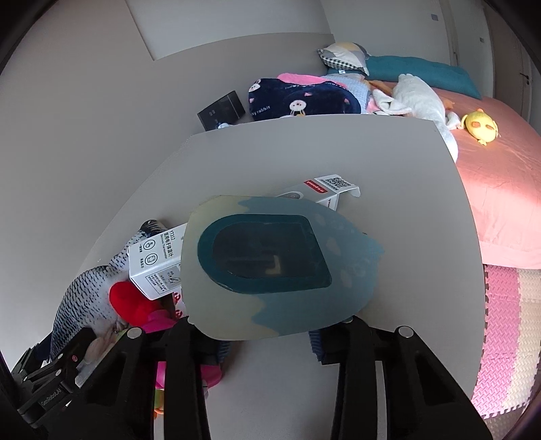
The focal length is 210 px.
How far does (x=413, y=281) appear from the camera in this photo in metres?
0.106

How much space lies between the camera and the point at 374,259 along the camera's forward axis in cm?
9.1

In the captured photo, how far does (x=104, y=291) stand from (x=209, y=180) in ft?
0.598

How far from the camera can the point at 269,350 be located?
0.109m

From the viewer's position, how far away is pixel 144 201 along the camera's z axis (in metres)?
0.291

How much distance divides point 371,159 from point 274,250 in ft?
0.552

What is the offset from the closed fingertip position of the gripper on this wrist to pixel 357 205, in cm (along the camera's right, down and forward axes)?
(6.9, -5.4, 2.9)

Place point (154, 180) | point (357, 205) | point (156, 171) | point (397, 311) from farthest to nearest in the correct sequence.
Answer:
1. point (156, 171)
2. point (154, 180)
3. point (357, 205)
4. point (397, 311)

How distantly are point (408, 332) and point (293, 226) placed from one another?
71 millimetres

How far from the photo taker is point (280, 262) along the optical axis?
0.081 m

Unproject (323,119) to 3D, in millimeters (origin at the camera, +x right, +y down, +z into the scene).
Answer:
(80, -164, 278)

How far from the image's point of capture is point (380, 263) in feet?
0.400

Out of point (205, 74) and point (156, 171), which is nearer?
point (156, 171)

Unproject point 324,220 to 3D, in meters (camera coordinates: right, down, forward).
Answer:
(0.027, -0.004, 0.101)

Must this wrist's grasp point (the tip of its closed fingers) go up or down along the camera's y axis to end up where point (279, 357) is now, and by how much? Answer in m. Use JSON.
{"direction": "down", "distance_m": 0.039}

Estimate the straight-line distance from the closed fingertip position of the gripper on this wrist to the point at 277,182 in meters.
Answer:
0.115

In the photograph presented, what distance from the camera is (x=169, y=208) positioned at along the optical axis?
0.811 feet

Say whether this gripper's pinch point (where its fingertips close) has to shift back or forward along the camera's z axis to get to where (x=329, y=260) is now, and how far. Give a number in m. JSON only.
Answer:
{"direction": "back", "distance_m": 0.044}

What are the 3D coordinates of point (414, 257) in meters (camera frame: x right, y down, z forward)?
(0.097, 0.020, 0.115)

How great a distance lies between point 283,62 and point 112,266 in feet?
3.357

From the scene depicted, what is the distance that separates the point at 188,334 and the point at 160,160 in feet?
1.359

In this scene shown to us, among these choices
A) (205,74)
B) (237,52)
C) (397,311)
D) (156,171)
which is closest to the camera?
(397,311)

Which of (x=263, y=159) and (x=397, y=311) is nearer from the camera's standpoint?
(x=397, y=311)

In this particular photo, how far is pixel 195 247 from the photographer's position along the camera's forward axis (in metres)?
0.079

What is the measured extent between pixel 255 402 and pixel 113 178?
0.399 meters

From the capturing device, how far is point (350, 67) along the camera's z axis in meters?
1.182

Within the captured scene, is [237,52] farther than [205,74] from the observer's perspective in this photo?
Yes
